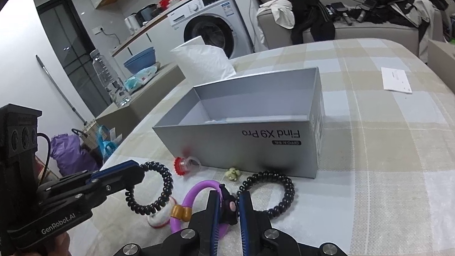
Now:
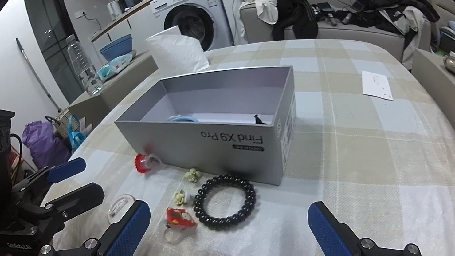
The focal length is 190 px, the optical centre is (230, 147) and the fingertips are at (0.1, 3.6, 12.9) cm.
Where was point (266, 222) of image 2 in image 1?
[306, 212]
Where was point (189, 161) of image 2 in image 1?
[228, 160]
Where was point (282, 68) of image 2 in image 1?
[309, 69]
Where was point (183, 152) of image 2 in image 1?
[222, 152]
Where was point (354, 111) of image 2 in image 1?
[377, 106]
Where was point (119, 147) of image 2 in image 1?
[153, 154]
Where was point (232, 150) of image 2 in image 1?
[271, 146]
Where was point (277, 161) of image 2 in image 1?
[312, 155]
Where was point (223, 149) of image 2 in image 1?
[261, 146]
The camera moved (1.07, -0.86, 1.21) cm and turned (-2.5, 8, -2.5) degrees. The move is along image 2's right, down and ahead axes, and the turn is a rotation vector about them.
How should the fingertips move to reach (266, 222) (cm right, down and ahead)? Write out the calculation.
In image 1: (306, 212)
Lens distortion: too large to triangulate
Depth ≈ 13.4 cm
Right of the camera ≈ 2.8 cm
Down from the camera ≈ 5.7 cm
Offset = (right, down, depth) - fingertips = (2.8, 5.7, 13.4) - (0.1, 3.6, 12.9) = (2.7, 2.1, 0.5) cm
Between the fingers? no
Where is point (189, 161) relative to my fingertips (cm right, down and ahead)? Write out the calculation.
In image 1: (228, 160)
Lens distortion: too large to triangulate
Depth ≈ 18.1 cm
Right of the camera = (x - centre x) · depth / focal length = (189 - 230) · 18.1 / 190 = -3.9 cm
Down from the camera = (y - centre y) · depth / focal length = (161 - 147) · 18.1 / 190 = 1.3 cm
Offset = (right, down, depth) - fingertips = (-3.9, 1.3, 18.1) - (0.1, 3.6, 12.9) = (-4.0, -2.3, 5.2) cm
Between the fingers? no
